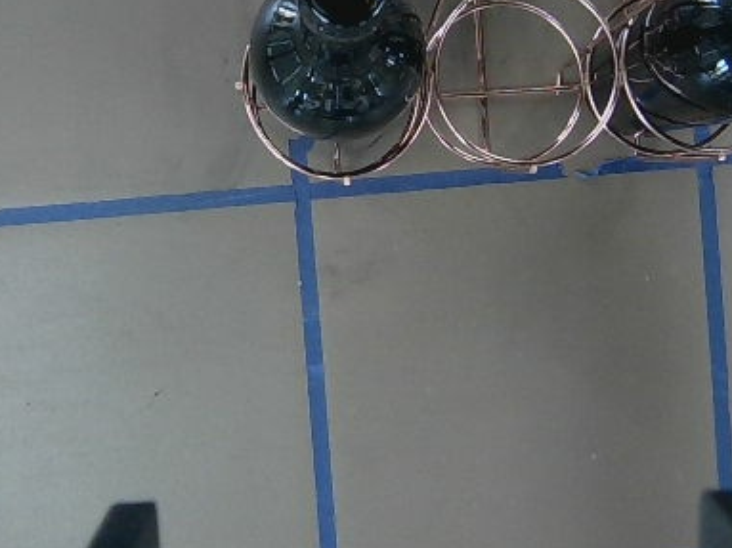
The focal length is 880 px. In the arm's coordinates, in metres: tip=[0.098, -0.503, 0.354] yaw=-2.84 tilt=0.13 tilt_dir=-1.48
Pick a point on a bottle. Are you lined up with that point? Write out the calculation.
Bottle: pixel (350, 88)
Where the gripper would land: (364, 311)
Offset right in the picture ≈ -0.010 m
Offset up in the picture ≈ 0.103 m
Picture right, in the arm's axes = (cos(yaw), sin(yaw)) = (cos(-2.84), sin(-2.84)) = (-0.955, -0.297)
Picture up, in the arm's axes = (-sin(yaw), cos(yaw)) = (0.297, -0.955)
Move = offset right × picture right + offset up × picture up = -0.010 × (-0.955, -0.297) + 0.103 × (0.297, -0.955) = (0.040, -0.095) m
Target = tip + move = (0.098, -0.503) + (0.040, -0.095) = (0.138, -0.598) m
Distance to move = √(0.040² + (-0.095)²) = 0.103 m
Lined up (within 0.02 m)? 0.103 ≥ 0.02, so no
